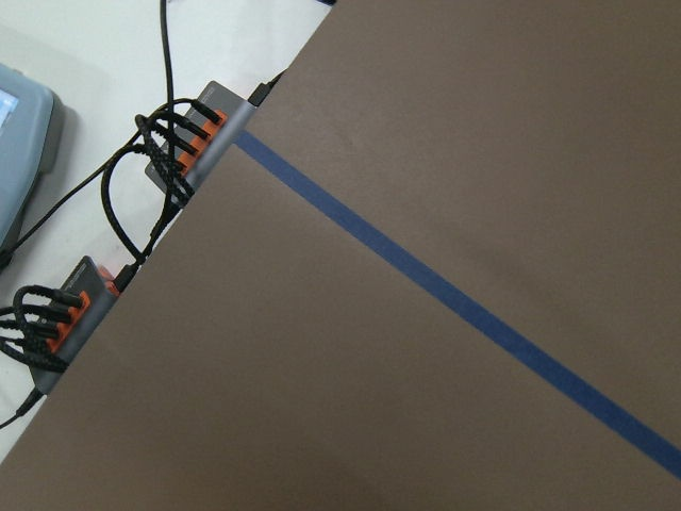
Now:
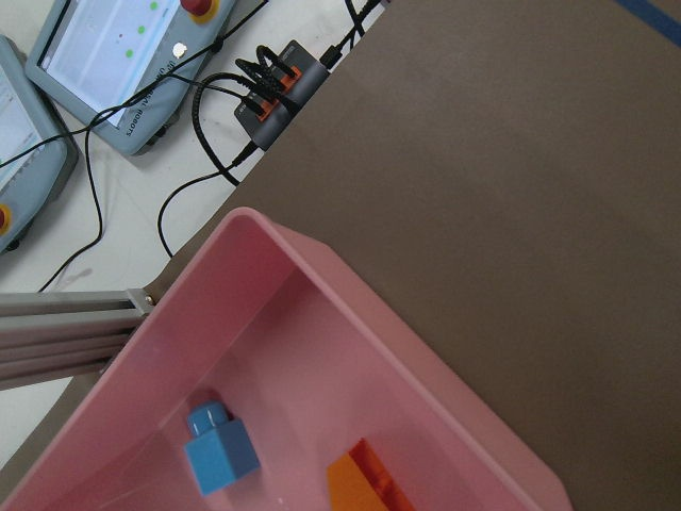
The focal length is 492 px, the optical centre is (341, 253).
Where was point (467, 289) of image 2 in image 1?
out of view
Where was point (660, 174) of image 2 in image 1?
[471, 484]
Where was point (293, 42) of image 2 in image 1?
[85, 258]
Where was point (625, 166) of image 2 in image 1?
[430, 473]
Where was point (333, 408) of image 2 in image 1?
out of view
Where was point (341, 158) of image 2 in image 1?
[100, 456]
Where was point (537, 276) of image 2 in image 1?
out of view
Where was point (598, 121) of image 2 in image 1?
[393, 413]
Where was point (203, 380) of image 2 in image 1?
out of view
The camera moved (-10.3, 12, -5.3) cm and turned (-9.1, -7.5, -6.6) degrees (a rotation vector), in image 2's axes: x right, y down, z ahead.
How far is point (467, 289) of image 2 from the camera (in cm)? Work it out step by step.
Same point in image 1: out of view, so can't triangulate
Estimated depth ≈ 31.2 cm
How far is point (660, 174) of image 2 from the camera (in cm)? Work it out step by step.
Same point in image 1: (471, 484)
Lens distortion: small
Without the rotation = (471, 484) rotated by (9.1, 7.5, 6.6) degrees = (509, 418)
Shift in y = 418 - 174 = 244 px
Pixels from centre = 418 - 253 = 165 px
Depth = (focal length · move down - pixels from centre · move ahead) / shift = (492 · 12 - 165 · (-5.3)) / 244 = (5904 - (-874.5)) / 244 = 6778.5 / 244 = 27.8 cm
